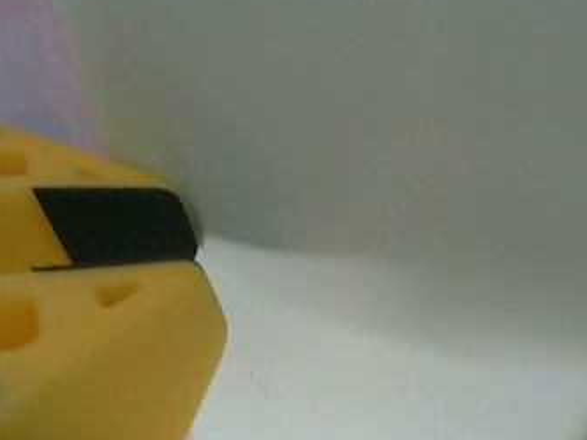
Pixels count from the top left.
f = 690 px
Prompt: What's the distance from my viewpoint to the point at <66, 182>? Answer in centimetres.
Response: That's 11.3 centimetres.

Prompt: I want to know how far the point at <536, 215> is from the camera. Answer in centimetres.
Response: It's 7.7 centimetres away.

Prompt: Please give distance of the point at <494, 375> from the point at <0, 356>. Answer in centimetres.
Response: Best guess: 6.0 centimetres.

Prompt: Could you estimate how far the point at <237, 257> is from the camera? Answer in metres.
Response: Around 0.118 metres.

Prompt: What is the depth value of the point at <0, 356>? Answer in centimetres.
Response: The point at <0, 356> sits about 7.6 centimetres away.

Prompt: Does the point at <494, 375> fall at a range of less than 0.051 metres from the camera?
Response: No

